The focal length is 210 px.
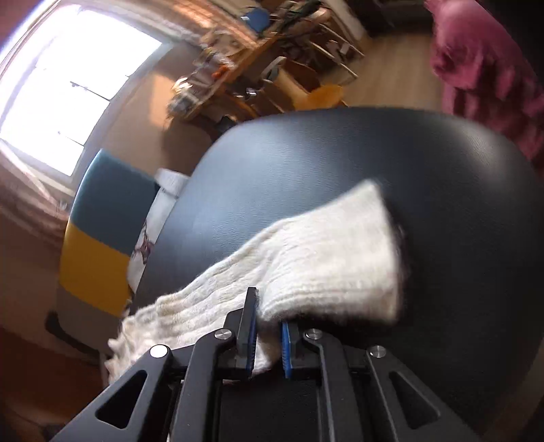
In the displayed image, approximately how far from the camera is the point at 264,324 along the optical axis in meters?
0.103

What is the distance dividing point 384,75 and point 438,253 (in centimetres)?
132.7

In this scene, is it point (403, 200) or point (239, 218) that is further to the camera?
point (239, 218)

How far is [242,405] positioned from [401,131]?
0.830ft

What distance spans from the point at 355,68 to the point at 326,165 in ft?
4.814

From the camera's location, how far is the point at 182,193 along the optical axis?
420 mm

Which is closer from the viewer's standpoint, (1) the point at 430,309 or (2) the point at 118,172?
(1) the point at 430,309

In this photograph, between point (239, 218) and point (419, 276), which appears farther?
point (239, 218)

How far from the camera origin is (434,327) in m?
0.074

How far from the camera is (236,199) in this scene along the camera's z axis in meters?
0.246

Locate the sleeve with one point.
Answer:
[323,258]

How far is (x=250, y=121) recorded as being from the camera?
328 millimetres

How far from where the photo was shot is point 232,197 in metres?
0.254

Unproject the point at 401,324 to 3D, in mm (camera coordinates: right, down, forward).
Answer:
(71, 46, 87)

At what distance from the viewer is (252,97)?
75.7cm

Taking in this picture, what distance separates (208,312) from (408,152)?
0.215 meters

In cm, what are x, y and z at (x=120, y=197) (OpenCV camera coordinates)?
(-67.4, -18.1, 78.1)

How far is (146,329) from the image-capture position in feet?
0.888
